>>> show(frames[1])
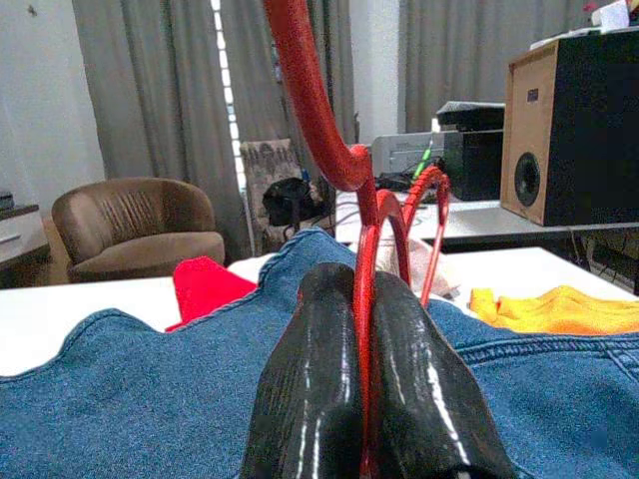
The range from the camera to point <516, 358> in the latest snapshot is 20.3 cm.
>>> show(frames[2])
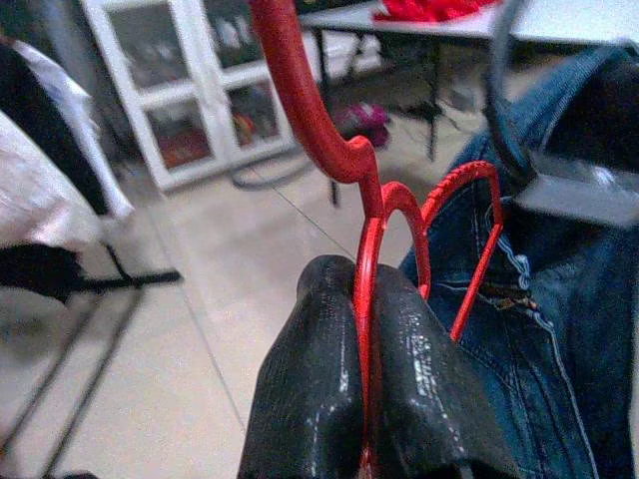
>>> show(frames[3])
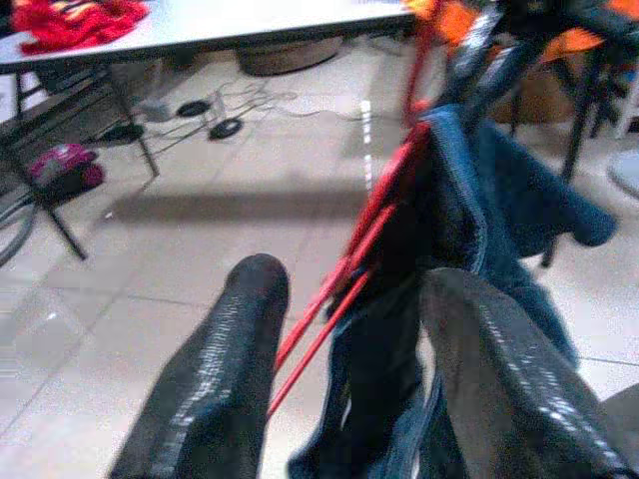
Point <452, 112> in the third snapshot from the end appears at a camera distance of 111.0 cm.
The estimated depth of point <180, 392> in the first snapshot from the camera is 17.1 cm.
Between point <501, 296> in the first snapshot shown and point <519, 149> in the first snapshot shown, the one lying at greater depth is point <519, 149> in the first snapshot shown.
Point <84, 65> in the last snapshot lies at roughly 93.3 cm from the camera.
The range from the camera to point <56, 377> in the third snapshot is 106.6 cm.
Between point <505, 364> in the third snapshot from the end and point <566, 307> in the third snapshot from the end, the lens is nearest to point <505, 364> in the third snapshot from the end.
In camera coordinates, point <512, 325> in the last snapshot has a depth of 6.8 cm.
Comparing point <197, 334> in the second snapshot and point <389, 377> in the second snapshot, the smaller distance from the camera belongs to point <389, 377> in the second snapshot.
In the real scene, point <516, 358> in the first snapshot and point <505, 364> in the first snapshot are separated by 0.8 cm, point to point.
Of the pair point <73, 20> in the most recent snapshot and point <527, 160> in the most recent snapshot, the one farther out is point <73, 20> in the most recent snapshot.
